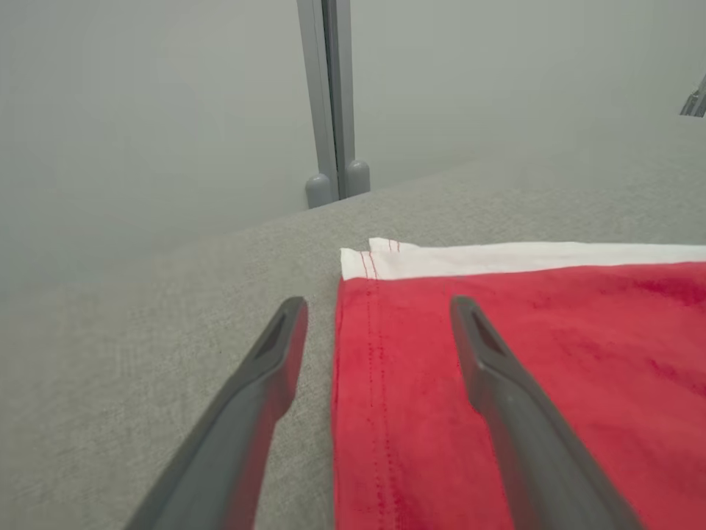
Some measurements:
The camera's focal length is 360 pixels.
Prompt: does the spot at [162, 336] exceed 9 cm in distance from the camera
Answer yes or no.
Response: yes

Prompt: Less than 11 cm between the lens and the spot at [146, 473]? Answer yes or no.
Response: no

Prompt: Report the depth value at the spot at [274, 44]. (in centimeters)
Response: Roughly 44.6 cm.

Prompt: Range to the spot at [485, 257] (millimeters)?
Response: It's roughly 195 mm from the lens.

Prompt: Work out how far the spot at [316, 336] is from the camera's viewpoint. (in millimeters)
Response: Somewhere near 178 mm.

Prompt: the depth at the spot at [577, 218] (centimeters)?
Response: Maybe 24.8 cm.

